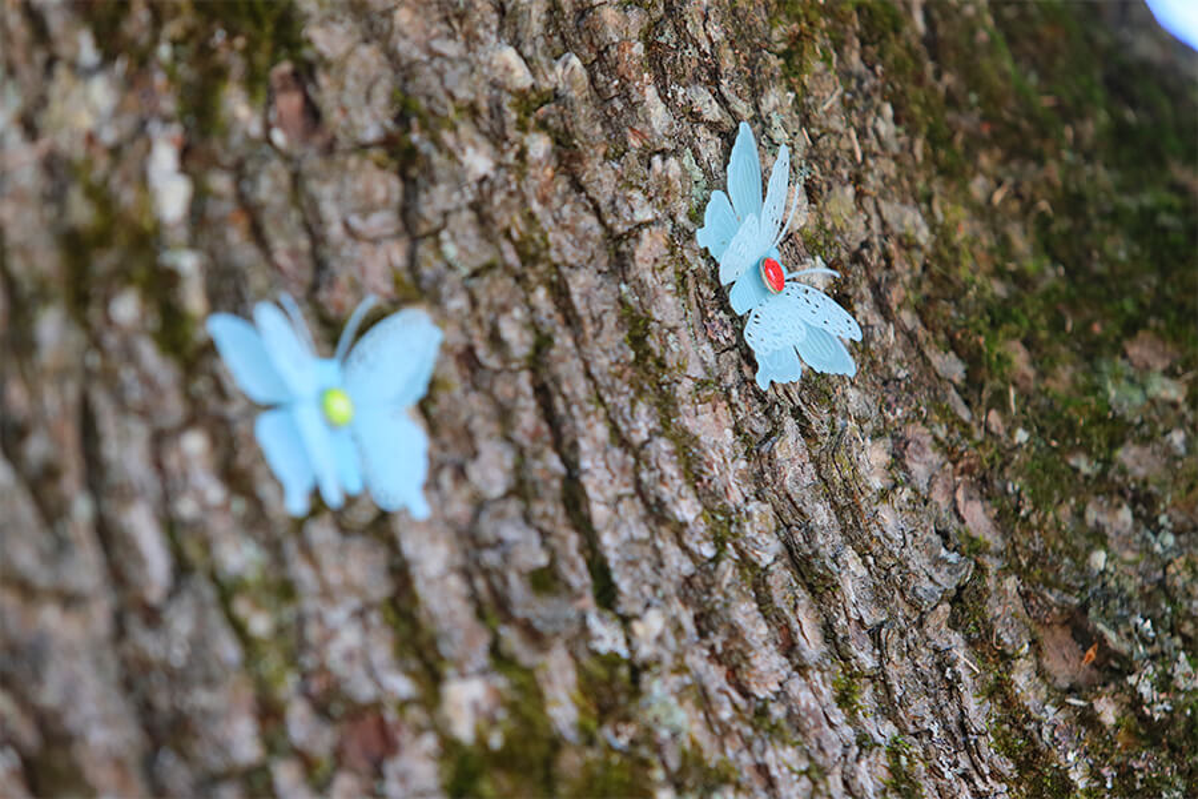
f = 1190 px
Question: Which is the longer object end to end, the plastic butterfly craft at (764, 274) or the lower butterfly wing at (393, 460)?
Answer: The plastic butterfly craft

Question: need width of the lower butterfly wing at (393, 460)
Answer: About 1.3 cm

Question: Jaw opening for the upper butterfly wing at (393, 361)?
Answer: About 1.6 cm

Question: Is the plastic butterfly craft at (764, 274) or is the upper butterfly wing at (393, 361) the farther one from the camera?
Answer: The plastic butterfly craft

